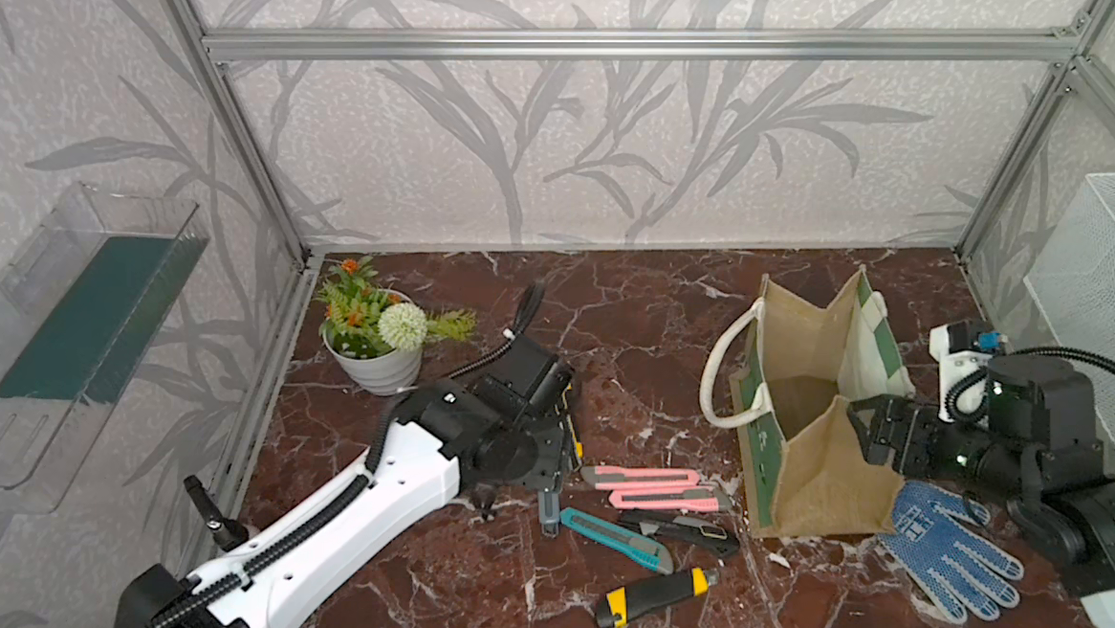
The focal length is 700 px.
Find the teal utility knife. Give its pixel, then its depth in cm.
(651, 554), 87.6 cm
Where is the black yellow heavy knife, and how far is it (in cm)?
(624, 603), 83.4 cm
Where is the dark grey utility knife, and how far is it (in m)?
(687, 534), 0.898 m
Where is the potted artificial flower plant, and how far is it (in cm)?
(375, 336), 93.4 cm
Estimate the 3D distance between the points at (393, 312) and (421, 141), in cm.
31.5
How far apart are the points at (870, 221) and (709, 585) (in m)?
0.71
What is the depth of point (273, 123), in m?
1.07
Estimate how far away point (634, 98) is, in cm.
105.7
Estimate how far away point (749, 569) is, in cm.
88.1
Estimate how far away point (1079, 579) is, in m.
0.47
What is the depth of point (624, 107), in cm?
106.6
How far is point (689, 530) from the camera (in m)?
0.90
